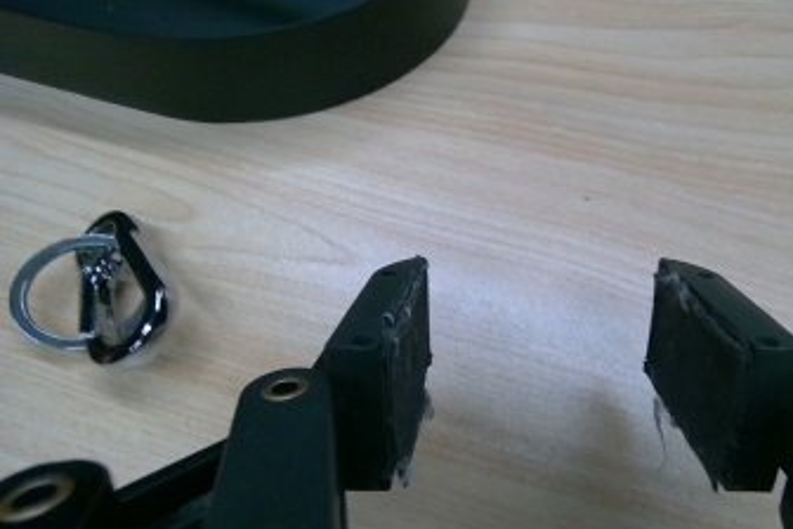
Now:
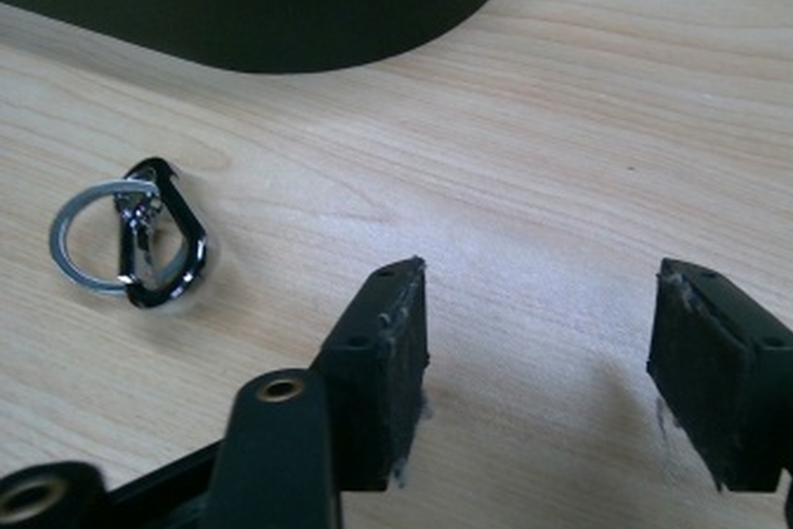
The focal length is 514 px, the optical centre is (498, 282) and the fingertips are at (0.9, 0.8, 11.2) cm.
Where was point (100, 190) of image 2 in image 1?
[60, 246]
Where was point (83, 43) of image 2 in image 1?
[48, 101]
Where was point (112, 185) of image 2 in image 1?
[73, 241]
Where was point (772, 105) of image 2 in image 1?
[722, 131]
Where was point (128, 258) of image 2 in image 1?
[89, 313]
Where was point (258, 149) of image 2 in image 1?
[221, 198]
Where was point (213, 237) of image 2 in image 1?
[172, 288]
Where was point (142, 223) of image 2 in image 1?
[104, 277]
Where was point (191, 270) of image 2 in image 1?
[149, 323]
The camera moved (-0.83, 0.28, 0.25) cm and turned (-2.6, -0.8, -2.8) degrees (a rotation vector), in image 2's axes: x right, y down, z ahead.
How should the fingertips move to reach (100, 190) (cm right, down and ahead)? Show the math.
Same point in image 1: (60, 246)
Lens distortion: small
Corrected for the turn = (60, 246) rotated by (2.6, 0.8, 2.8) degrees = (73, 202)
Disparity in x = 73 - 100 = -27 px
Pixels from centre = 73 - 498 = -425 px
Depth = (focal length * move right - pixels from centre * move ahead) / disparity = (514 * (-0.83) - (-425) * 0.25) / (-27) = (-426.62 - (-106.25)) / (-27) = -320.37 / (-27) = 11.9 cm
Right of the camera = (x - centre x) * depth / focal length = (100 - 498) * 11.9 / 514 = -9.2 cm
Down from the camera = (y - centre y) * depth / focal length = (190 - 282) * 11.9 / 514 = -2.1 cm
Offset = (right, down, depth) - fingertips = (-9.2, -2.1, 11.9) - (0.9, 0.8, 11.2) = (-10.1, -2.9, 0.7) cm
Between the fingers? no
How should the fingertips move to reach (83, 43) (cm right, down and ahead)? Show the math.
Same point in image 1: (48, 101)
Lens distortion: small
Corrected for the turn = (48, 101) rotated by (2.6, 0.8, 2.8) degrees = (63, 55)
Disparity in x = 63 - 83 = -20 px
Pixels from centre = 63 - 498 = -435 px
Depth = (focal length * move right - pixels from centre * move ahead) / disparity = (514 * (-0.83) - (-435) * 0.25) / (-20) = (-426.62 - (-108.75)) / (-20) = -317.87 / (-20) = 15.9 cm
Right of the camera: about -13.0 cm
Down from the camera: about -7.5 cm
Offset = (right, down, depth) - fingertips = (-13.0, -7.5, 15.9) - (0.9, 0.8, 11.2) = (-13.9, -8.3, 4.7) cm
Between the fingers? no
